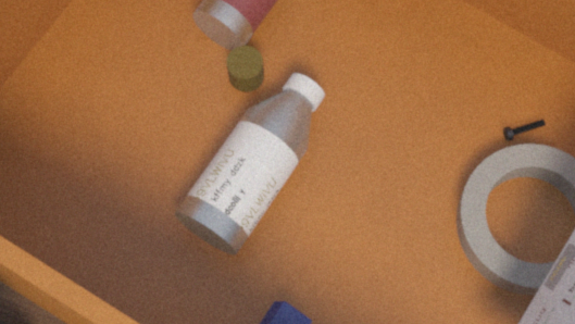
[INFO] the bottle at pixel (251, 166) distance from viewpoint: 0.694 m
[INFO] depth of the spot at (65, 146): 0.758 m
[INFO] depth of the spot at (112, 163): 0.753 m
[INFO] the spot at (92, 25) depth: 0.794 m
[INFO] the spot at (322, 104) depth: 0.768 m
[INFO] the spot at (289, 259) camera distance: 0.725 m
